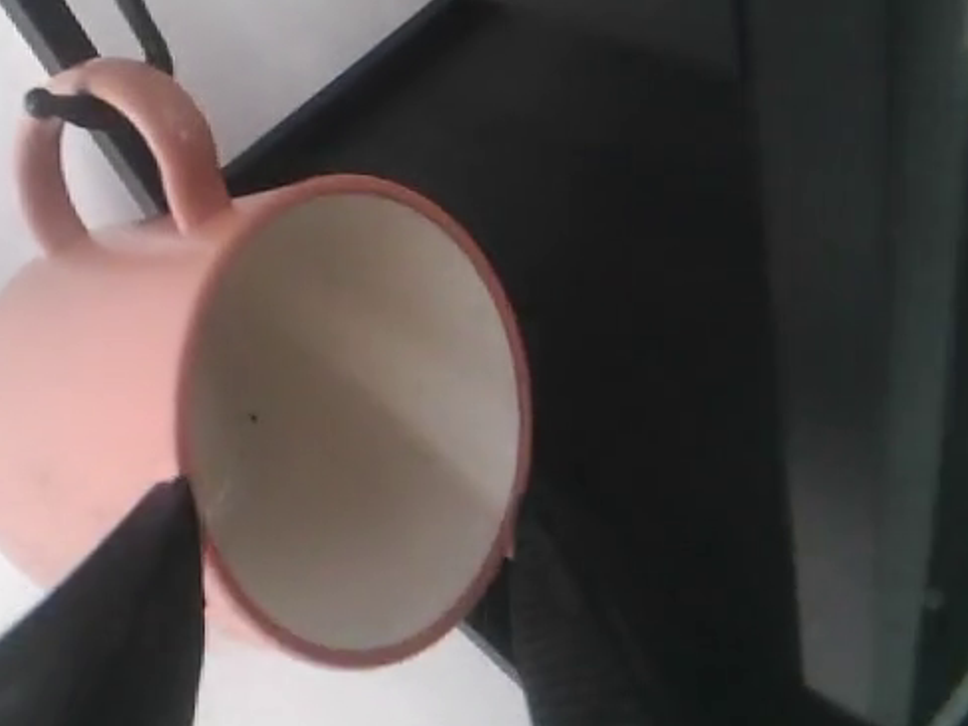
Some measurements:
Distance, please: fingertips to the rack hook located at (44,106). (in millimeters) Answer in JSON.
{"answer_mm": 94}
